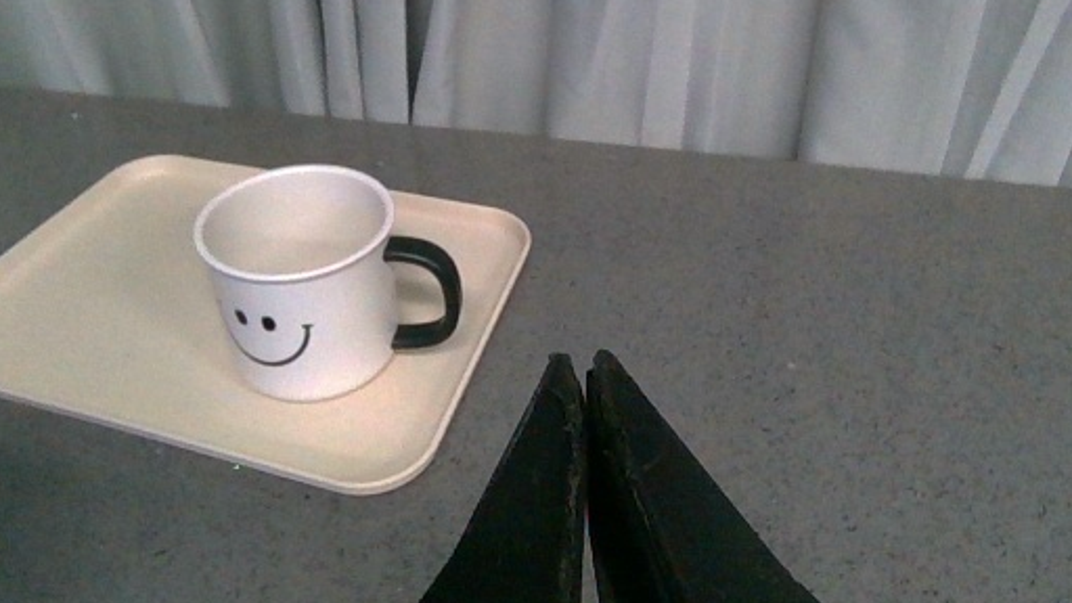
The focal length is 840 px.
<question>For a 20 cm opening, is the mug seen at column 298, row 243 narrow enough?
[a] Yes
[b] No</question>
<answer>[a]</answer>
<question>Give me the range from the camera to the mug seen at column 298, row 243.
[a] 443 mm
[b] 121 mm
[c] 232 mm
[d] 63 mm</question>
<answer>[a]</answer>
